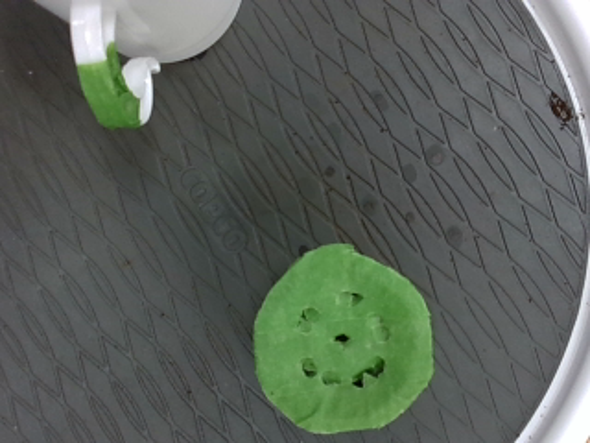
The depth of the spot at x=13, y=163 is 21.3 cm.
From where the picture was taken, the spot at x=224, y=272 is about 20.8 cm away.
The spot at x=401, y=211 is at a depth of 20.5 cm.
Seen from the camera, the spot at x=244, y=82 lies at a depth of 21.0 cm.
The spot at x=384, y=93 lies at a distance from the spot at x=224, y=272 of about 8.8 cm.
Relative to the camera, the spot at x=515, y=239 sits at a depth of 20.1 cm.
